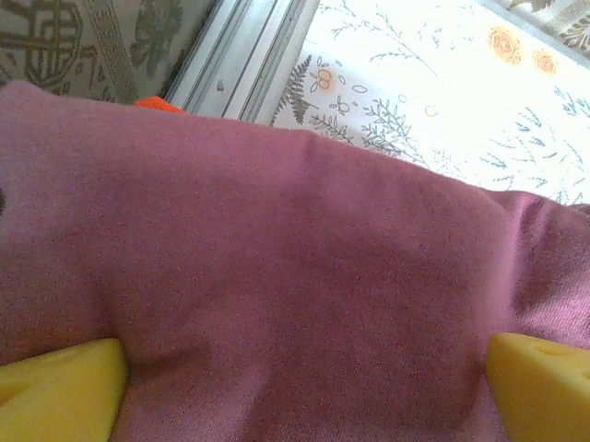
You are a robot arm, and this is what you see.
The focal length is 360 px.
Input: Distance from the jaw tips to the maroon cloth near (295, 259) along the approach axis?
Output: 0.011 m
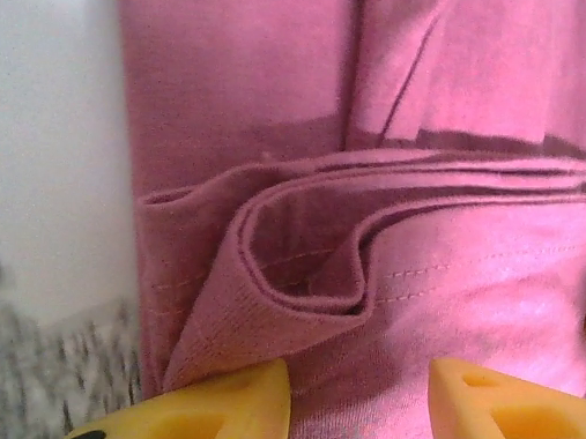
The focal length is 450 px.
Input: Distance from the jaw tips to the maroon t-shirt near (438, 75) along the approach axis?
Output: 0.044 m
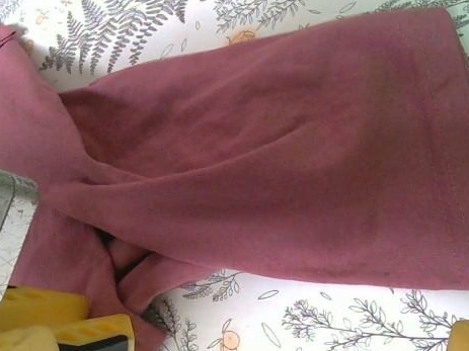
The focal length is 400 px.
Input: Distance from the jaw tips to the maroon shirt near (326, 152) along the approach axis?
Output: 0.104 m
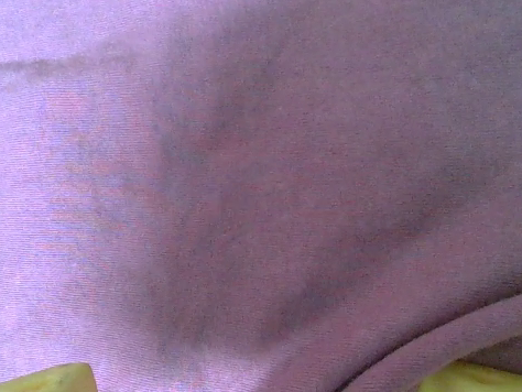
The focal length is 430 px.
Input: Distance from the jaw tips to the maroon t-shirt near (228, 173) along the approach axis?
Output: 0.032 m
